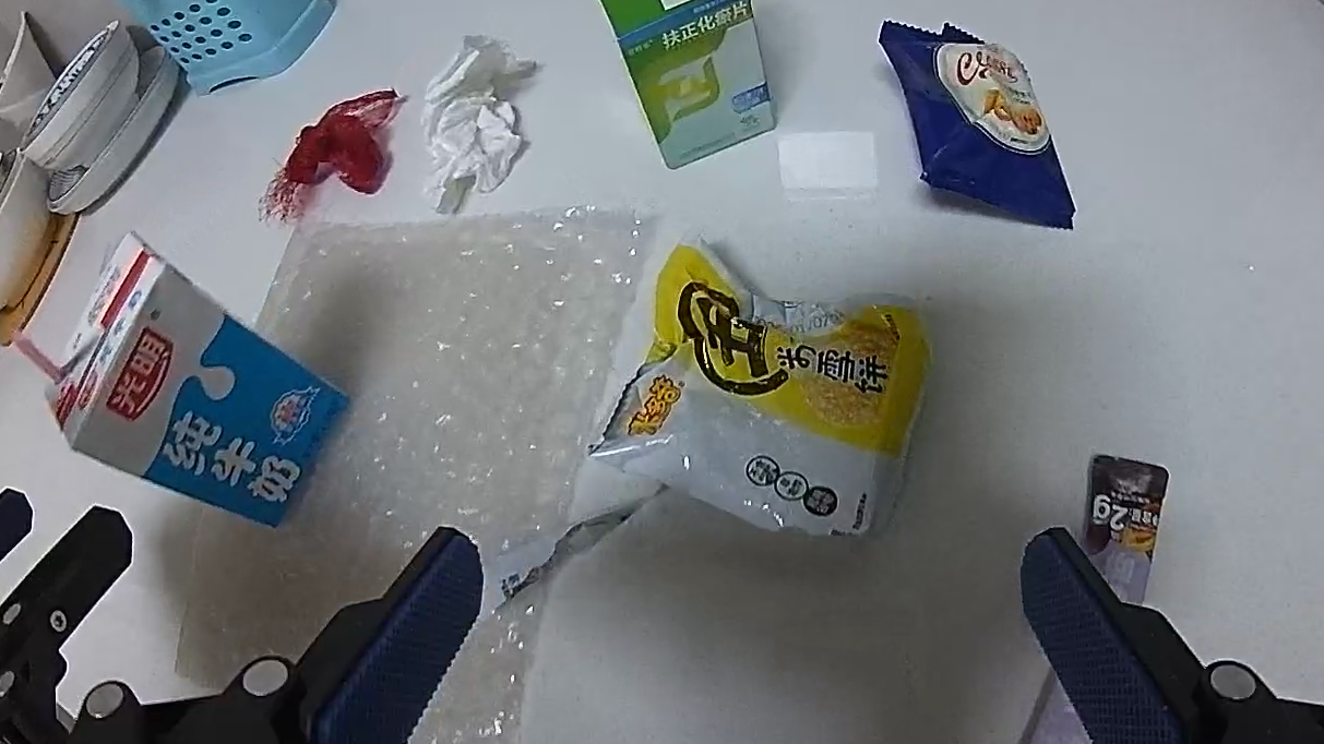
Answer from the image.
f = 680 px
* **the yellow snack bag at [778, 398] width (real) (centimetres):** 6.9
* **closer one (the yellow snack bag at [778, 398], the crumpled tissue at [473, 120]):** yellow snack bag
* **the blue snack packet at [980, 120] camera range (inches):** 8.2
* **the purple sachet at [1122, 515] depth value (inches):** 7.1
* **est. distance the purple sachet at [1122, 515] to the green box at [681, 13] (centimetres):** 21.2
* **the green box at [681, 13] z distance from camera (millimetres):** 200
